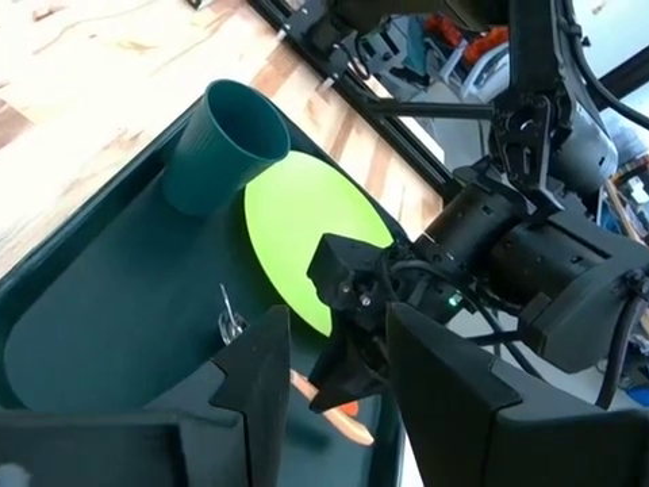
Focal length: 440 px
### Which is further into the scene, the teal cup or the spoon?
spoon

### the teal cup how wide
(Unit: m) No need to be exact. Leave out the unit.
0.07

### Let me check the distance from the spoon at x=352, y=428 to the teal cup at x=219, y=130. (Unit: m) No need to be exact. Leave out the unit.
0.27

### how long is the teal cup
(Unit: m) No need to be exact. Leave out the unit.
0.12

